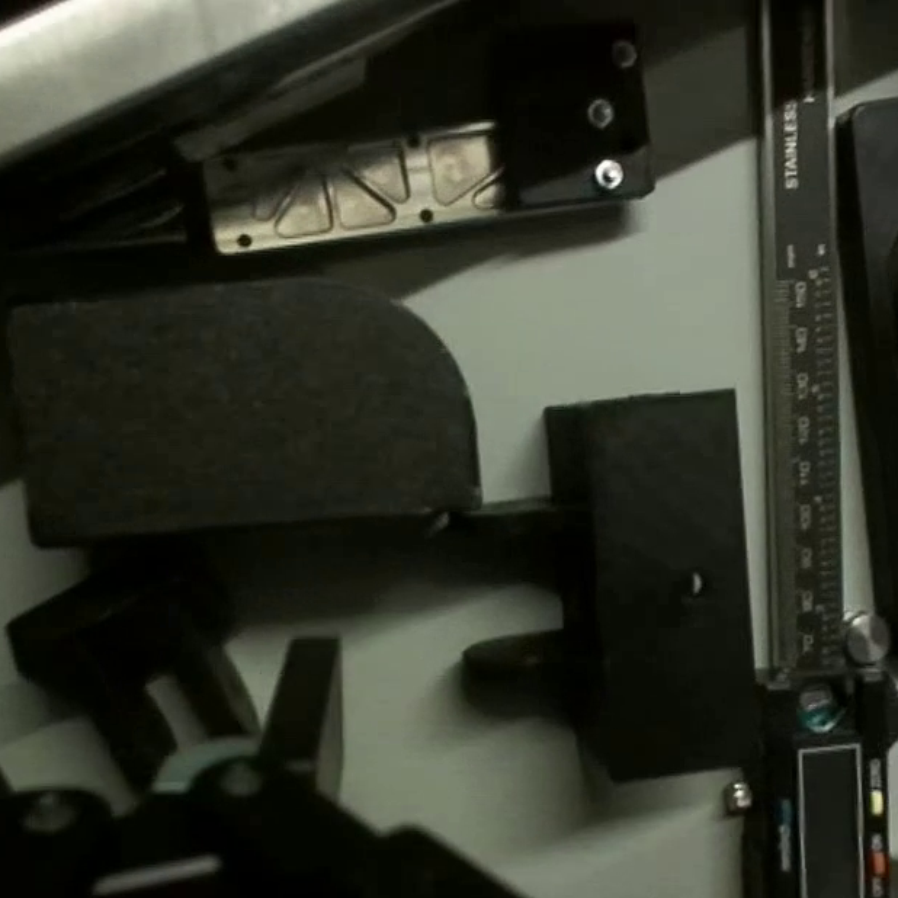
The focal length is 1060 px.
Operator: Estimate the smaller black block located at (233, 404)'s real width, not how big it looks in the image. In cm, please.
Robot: 4.4
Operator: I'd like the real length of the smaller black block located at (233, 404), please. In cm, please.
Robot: 8.1
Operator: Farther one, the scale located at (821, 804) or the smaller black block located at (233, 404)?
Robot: scale
